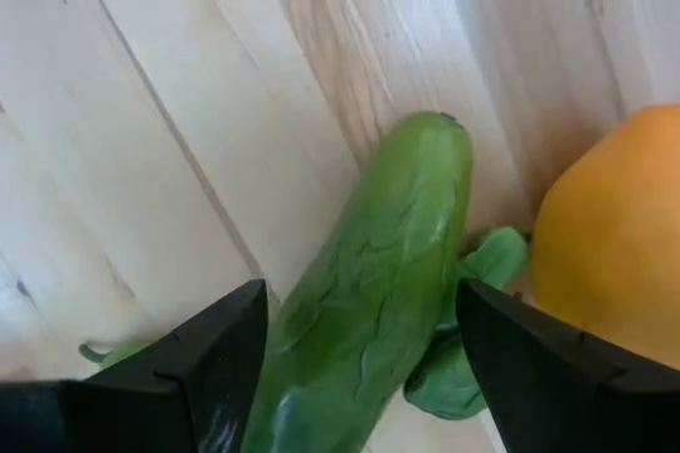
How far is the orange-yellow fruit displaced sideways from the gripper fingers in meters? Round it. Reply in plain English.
Maybe 0.06 m to the right.
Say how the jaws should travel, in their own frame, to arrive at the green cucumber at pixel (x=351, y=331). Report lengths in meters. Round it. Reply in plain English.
0.00 m to the left, 0.00 m down and 0.01 m back to get there.
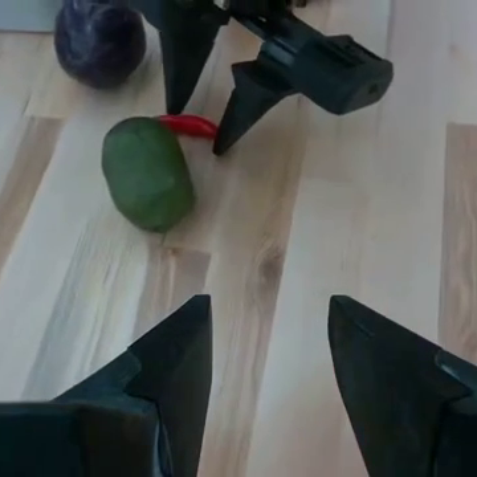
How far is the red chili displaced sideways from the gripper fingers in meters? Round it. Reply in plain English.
Maybe 0.04 m to the left.
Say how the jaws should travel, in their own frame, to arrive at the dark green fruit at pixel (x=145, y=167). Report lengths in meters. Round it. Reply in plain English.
0.06 m to the left, 0.01 m up and 0.14 m forward to get there.
